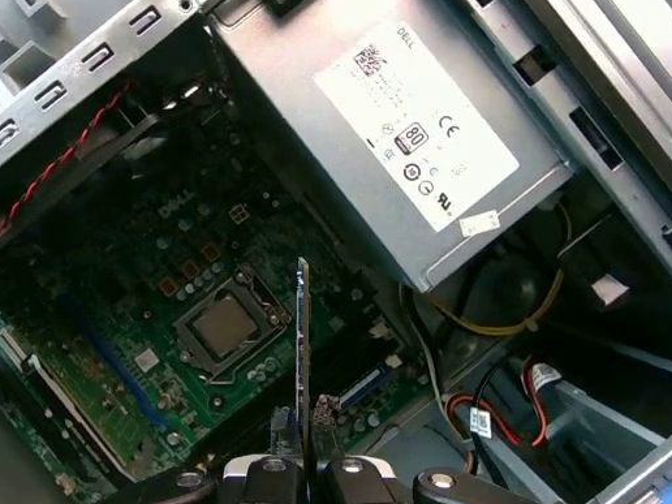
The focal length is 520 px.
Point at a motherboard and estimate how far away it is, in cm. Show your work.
Location: (129, 330)
Opposite edges: (41, 457), (325, 232)
Size in the image = sqrt((325 - 41)**2 + (457 - 232)**2) = 362 px
Physical size ~ 24.4 cm
Depth = focal length * physical size / size in the image = 520 * 24.4 / 362 = 35.0 cm
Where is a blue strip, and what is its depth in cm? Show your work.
Location: (68, 304)
Opposite edges: (61, 294), (164, 426)
Size in the image = sqrt((164 - 61)**2 + (426 - 294)**2) = 167 px
Physical size ~ 11.2 cm
Depth = focal length * physical size / size in the image = 520 * 11.2 / 167 = 34.9 cm
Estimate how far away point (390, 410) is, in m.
0.348
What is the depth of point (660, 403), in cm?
22.6
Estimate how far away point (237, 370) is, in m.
0.344
